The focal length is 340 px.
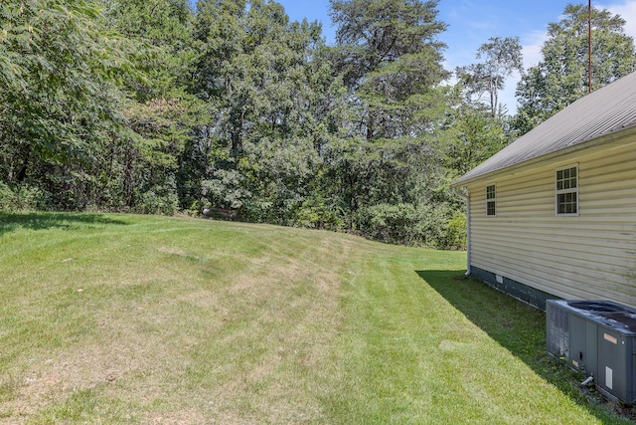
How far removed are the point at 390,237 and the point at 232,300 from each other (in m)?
16.3

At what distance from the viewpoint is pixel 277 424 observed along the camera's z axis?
9.94 feet

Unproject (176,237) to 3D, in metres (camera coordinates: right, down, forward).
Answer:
(-3.64, 0.64, 8.79)

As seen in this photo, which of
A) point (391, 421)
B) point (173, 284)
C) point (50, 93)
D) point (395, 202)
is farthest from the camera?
point (395, 202)

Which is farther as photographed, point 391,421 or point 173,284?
point 173,284

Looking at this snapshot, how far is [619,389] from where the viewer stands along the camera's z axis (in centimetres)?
332

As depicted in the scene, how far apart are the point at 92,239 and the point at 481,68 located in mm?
35885

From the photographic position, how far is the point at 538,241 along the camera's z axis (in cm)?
685

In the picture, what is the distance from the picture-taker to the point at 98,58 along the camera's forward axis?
7.45 m

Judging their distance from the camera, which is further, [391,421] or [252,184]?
[252,184]

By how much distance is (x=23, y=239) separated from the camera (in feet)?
22.6

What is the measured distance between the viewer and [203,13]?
21.9 meters

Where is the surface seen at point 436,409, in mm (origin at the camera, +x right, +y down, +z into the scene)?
(1168, 1936, 3361)

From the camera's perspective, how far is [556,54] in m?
23.9

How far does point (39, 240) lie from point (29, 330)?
12.5 feet

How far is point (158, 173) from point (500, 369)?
66.9 ft

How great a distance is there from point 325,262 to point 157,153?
469 inches

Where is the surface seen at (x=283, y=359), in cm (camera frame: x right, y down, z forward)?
(-43, 186, 431)

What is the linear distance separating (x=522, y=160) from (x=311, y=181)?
16.8 meters

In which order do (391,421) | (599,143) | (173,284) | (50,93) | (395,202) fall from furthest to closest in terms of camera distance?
(395,202) > (50,93) > (173,284) > (599,143) > (391,421)

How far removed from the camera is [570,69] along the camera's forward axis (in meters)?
23.1

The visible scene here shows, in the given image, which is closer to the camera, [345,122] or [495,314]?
[495,314]

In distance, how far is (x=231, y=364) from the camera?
4.01 meters
